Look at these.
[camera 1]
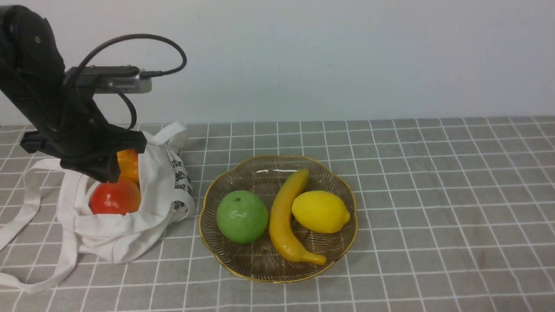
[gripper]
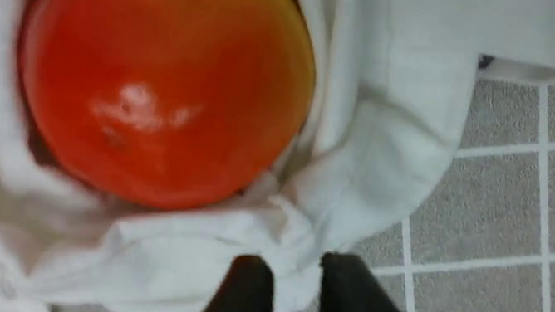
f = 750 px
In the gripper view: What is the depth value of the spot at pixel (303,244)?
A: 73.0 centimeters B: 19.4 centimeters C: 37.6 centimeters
B
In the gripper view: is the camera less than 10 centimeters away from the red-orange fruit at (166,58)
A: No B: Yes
A
